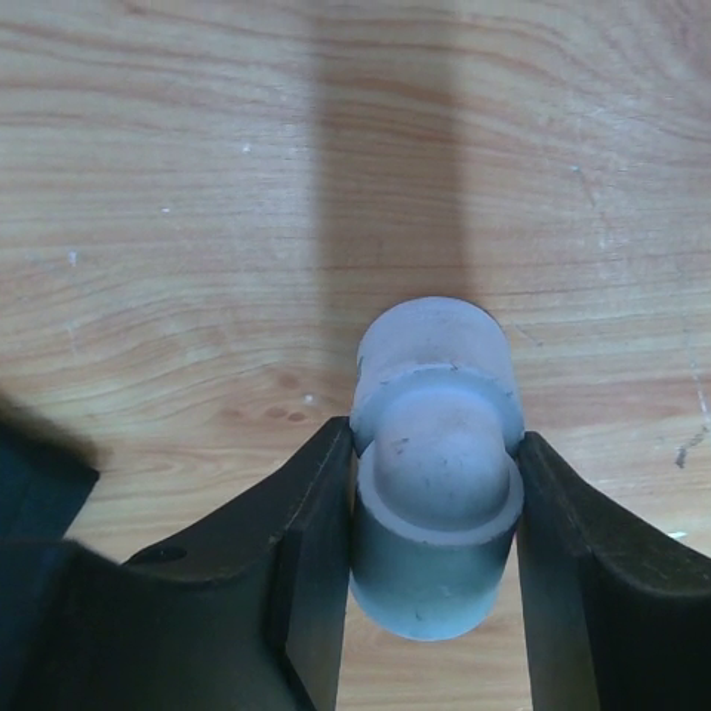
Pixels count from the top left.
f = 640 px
how long is the short white pipe fitting
Measure in centimetres.
around 7.3 centimeters
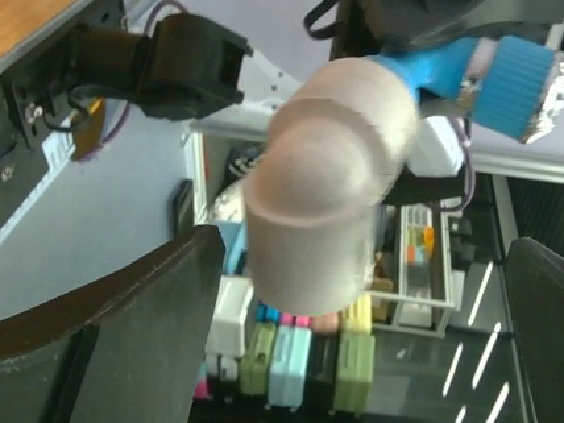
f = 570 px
how long is the white fitting seen at x=343, y=127
Measure in centimetres.
around 7.0 centimeters
